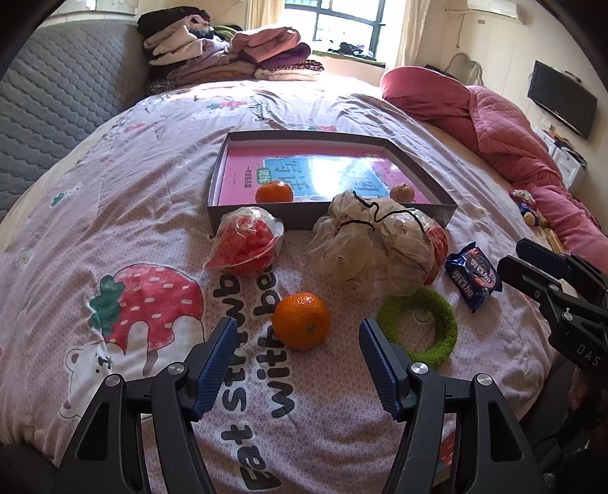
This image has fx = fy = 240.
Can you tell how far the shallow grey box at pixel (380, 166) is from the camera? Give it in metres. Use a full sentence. The camera sees the shallow grey box at pixel (380, 166) at a depth of 0.361 m.
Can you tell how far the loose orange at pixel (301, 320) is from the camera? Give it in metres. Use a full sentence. The camera sees the loose orange at pixel (301, 320) at a depth of 0.152 m.
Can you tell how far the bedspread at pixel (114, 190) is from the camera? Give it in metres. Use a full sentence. The camera sees the bedspread at pixel (114, 190) at a depth of 0.258 m.
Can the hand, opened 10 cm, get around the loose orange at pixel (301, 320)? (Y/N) Y
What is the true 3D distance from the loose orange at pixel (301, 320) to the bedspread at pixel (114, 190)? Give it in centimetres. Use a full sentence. The estimated distance from the bedspread at pixel (114, 190) to the loose orange at pixel (301, 320) is 33.2 cm.
